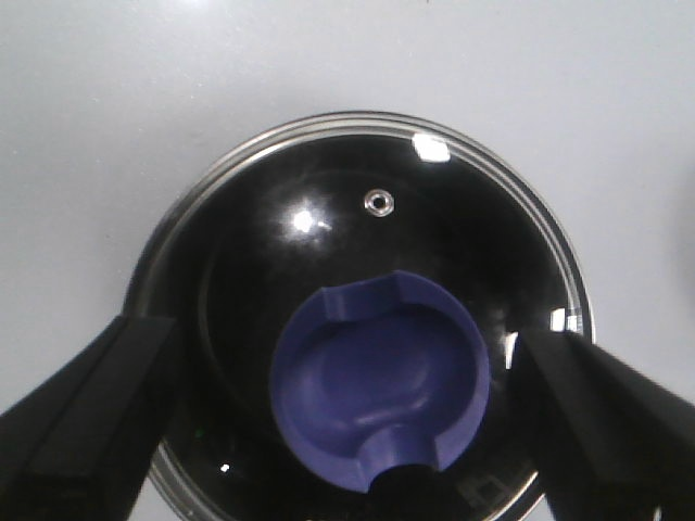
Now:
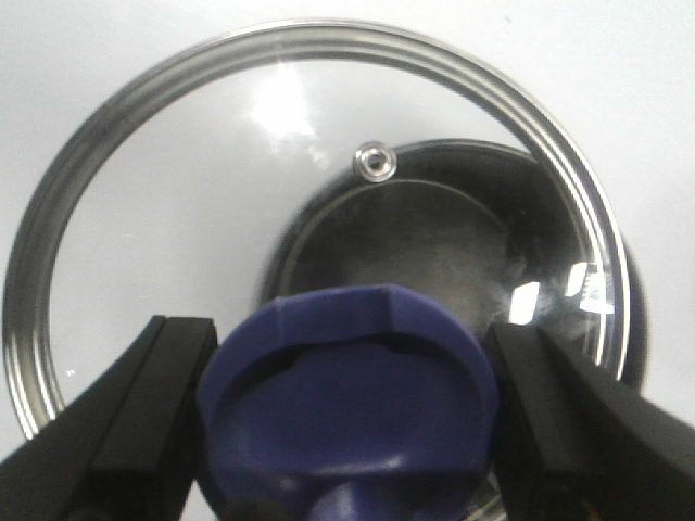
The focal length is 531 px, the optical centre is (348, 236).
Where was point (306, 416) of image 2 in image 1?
moved
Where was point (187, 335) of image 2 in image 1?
on the gripper
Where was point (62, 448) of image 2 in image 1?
on the gripper
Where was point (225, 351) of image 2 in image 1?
on the gripper
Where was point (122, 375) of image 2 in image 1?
on the gripper
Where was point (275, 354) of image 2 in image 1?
on the gripper
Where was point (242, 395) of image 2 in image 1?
on the gripper
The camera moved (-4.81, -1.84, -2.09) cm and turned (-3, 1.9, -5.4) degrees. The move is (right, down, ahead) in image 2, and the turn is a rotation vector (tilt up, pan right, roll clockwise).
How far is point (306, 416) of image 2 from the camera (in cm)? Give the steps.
Same point in image 1: it moved, so can't triangulate
Estimated depth ≈ 9.4 cm
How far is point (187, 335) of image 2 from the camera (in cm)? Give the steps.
Same point in image 1: it moves with the camera, so can't triangulate
Estimated depth ≈ 10.0 cm
